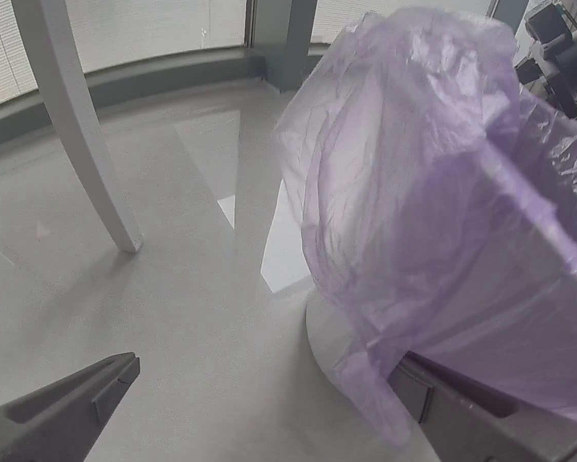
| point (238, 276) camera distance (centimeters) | 28.7 |
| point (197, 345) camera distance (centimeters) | 23.4 |
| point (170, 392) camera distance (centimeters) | 20.2 |
